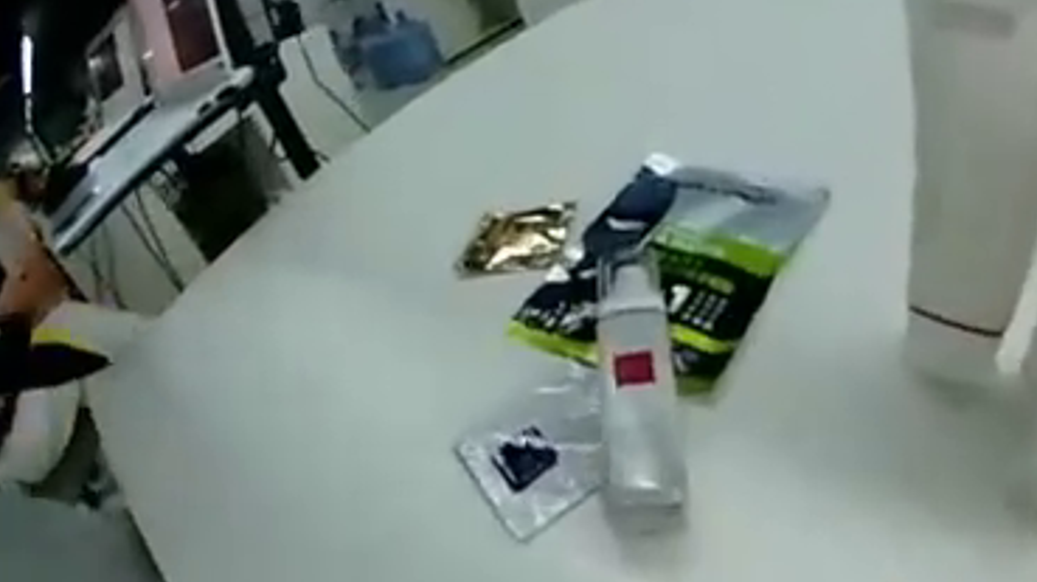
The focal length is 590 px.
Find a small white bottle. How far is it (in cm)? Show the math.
Pixel: (644, 431)
Endpoints: (603, 395), (676, 392)
Apparent span = sqrt((676 - 603)^2 + (395 - 392)^2) = 73 px
Physical span ≈ 2.5 cm
Depth = focal length * physical span / apparent span = 590 * 2.5 / 73 = 20.2 cm
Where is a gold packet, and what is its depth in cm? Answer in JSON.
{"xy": [512, 243], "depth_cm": 34.1}
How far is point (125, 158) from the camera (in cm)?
45.9
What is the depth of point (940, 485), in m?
0.179
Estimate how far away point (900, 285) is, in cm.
24.5
